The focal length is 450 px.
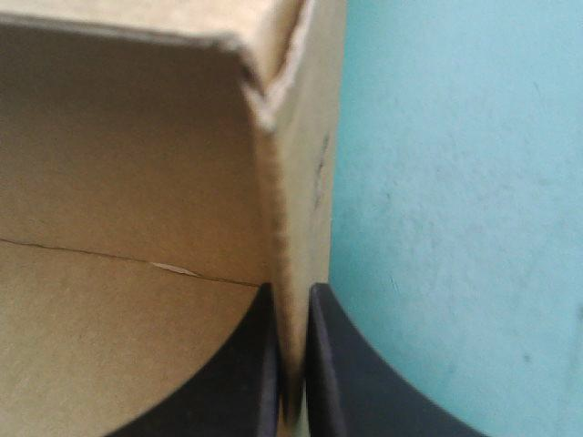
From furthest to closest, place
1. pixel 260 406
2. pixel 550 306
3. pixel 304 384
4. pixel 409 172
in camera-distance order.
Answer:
pixel 409 172 > pixel 550 306 > pixel 304 384 > pixel 260 406

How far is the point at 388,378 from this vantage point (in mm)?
77

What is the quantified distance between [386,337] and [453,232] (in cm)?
7.1

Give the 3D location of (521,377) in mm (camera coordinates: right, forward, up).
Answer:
(116, 228, -91)

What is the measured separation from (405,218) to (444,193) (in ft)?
0.089

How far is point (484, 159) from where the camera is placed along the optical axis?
0.895ft

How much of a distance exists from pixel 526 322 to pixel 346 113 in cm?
16.5

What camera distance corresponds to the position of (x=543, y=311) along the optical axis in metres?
0.236

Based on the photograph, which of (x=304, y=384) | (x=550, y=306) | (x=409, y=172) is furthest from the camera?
(x=409, y=172)

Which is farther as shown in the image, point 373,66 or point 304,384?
point 373,66

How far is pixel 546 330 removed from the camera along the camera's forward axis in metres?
0.233

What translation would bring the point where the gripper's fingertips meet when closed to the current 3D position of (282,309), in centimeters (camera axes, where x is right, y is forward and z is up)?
(-0.3, -3.4, 1.0)

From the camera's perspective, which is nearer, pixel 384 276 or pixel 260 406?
pixel 260 406

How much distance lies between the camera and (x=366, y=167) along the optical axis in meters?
0.288

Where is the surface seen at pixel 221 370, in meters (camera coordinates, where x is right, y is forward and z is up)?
(-0.012, 0.078, -0.030)

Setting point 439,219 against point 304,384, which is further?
point 439,219

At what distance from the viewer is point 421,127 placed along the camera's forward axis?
0.952 feet

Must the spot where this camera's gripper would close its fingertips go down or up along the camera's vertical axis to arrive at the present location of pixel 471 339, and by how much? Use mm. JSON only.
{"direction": "down", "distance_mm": 43}

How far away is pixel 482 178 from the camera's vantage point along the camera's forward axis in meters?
0.268

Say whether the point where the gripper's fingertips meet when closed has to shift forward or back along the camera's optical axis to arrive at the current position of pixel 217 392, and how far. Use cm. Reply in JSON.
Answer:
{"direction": "back", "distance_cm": 5.2}

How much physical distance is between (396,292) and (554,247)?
0.287 feet

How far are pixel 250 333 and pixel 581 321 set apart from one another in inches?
8.37

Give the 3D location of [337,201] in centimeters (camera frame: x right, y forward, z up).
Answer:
(3.0, 28.4, -0.3)

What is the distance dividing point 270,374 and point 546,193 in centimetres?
23.5

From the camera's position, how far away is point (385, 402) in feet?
0.225

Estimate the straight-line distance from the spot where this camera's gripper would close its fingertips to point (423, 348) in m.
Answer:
0.148

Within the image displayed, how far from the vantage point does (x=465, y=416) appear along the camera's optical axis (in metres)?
0.228
